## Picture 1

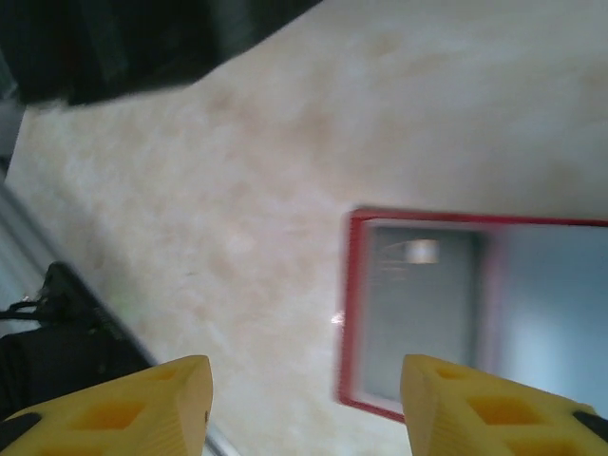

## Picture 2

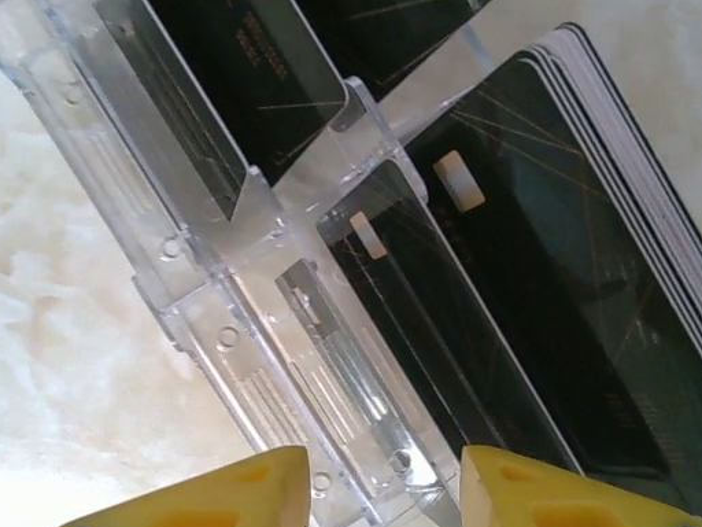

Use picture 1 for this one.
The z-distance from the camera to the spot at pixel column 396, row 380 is 0.19 m.
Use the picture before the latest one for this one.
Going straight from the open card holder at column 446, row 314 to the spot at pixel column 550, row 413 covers 0.12 m.
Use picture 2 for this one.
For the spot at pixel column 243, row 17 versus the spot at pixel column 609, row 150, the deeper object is the spot at pixel column 243, row 17.
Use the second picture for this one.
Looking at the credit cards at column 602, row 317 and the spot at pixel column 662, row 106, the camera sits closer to the credit cards at column 602, row 317.
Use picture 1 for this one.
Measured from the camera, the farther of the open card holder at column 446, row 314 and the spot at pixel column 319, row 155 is the spot at pixel column 319, row 155.
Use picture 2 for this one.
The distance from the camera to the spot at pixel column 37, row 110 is 0.19 m.
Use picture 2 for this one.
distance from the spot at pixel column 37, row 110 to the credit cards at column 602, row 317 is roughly 0.19 m
